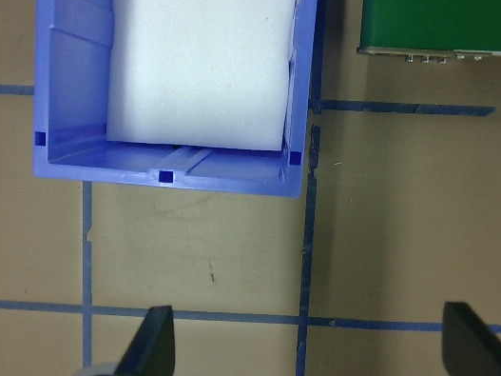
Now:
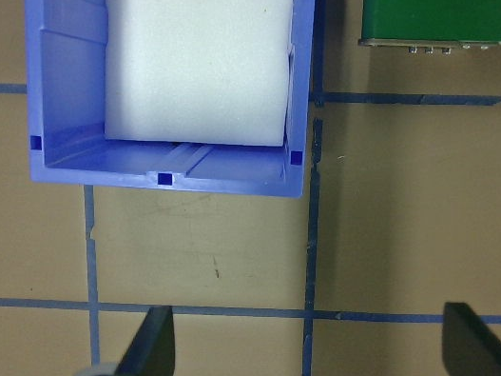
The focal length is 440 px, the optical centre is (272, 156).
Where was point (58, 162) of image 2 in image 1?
[61, 158]
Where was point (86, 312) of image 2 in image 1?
[80, 316]
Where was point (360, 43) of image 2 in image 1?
[359, 51]
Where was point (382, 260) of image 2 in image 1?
[377, 267]
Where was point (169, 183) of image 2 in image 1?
[170, 180]
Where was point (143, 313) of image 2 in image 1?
[137, 317]
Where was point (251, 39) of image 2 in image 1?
[253, 46]
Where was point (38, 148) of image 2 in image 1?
[42, 143]
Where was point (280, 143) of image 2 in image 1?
[279, 147]
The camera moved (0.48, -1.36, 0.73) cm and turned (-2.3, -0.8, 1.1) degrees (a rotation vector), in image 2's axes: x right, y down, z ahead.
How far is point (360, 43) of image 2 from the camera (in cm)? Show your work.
Same point in image 1: (359, 51)
Lens distortion: small
Corrected for the turn = (359, 51) rotated by (2.3, 0.8, -1.1) degrees = (364, 30)
Shift in y = 30 - 43 = -13 px
Pixels from centre = 30 - 156 = -126 px
Depth = (focal length · move down - pixels from centre · move ahead) / shift = (440 · (-1.36) - (-126) · 0.73) / (-13) = (-598.4 - (-91.98)) / (-13) = -506.42 / (-13) = 39.0 cm
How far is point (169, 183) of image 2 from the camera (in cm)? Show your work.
Same point in image 1: (170, 180)
Lens distortion: small
Corrected for the turn = (170, 180) rotated by (2.3, 0.8, -1.1) degrees = (177, 164)
Shift in y = 164 - 183 = -19 px
Pixels from centre = 164 - 156 = 8 px
Depth = (focal length · move down - pixels from centre · move ahead) / shift = (440 · (-1.36) - 8 · 0.73) / (-19) = (-598.4 - 5.84) / (-19) = -604.24 / (-19) = 31.8 cm
